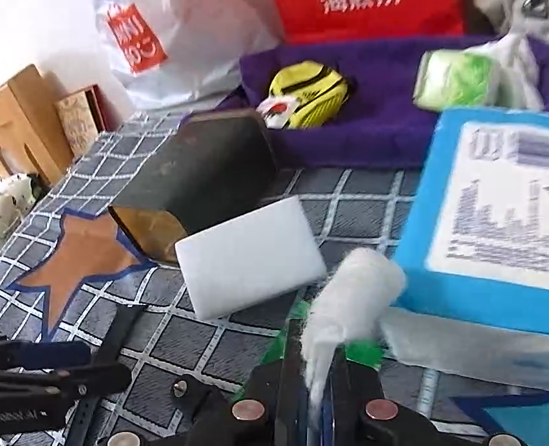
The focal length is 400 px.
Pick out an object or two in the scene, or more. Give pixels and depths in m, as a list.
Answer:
- blue tissue pack (499, 237): 0.151 m
- purple towel (390, 114): 0.349 m

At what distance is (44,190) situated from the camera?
1.122m

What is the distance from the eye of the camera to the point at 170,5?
407 mm

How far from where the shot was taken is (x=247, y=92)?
0.430 meters

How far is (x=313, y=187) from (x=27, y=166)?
1160 mm

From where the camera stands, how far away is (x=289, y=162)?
0.334m

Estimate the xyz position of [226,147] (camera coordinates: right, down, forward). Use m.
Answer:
(-0.035, -0.055, 0.284)

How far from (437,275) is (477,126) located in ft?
0.366

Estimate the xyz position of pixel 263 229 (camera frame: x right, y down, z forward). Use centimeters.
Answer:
(-0.6, 0.4, 22.8)

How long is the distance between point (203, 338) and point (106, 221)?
0.201 m

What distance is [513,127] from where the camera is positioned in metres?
0.196

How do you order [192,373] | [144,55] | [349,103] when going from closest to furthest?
[192,373] → [349,103] → [144,55]

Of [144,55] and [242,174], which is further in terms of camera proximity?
[144,55]

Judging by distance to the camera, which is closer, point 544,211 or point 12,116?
point 544,211

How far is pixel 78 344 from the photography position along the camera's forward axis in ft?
0.828

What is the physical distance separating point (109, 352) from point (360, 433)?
227 millimetres

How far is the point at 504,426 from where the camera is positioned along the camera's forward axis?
13.8cm

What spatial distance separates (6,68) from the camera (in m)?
0.925
